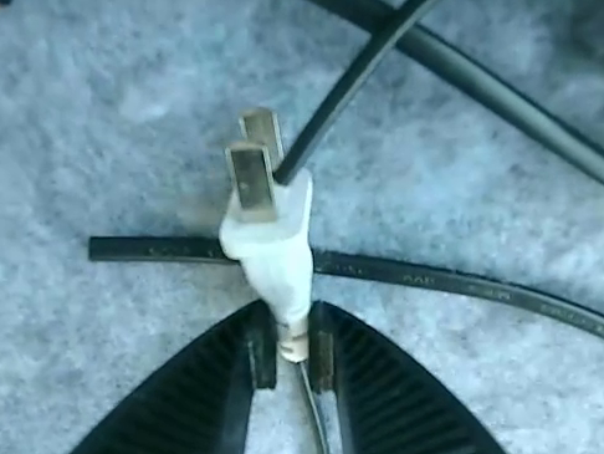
How far does the white two-prong plug near column 266, row 219 lie from the point of view of this shot?
[A] 0.025 m
[B] 0.051 m
[C] 0.102 m
C
How far is the grey carpet near column 70, row 106 from where the picture was taken?
[A] 0.062 m
[B] 0.217 m
[C] 0.116 m
C
Does the camera see point column 526, row 176 at a greater distance than point column 328, row 447?
[A] No
[B] Yes
A
What is the direct line distance between point column 420, row 65 and the white two-prong plug near column 266, row 219?
[A] 0.044 m
[B] 0.026 m
A
From the camera, how far is point column 228, row 327?
[A] 0.115 m
[B] 0.220 m
[C] 0.060 m
[D] 0.031 m
A
Report the point-to-point distance between point column 526, row 176 and point column 537, row 222.
0.012 m
How much distance separates the camera from point column 420, row 65?
[A] 0.054 m
[B] 0.110 m
[C] 0.226 m
B
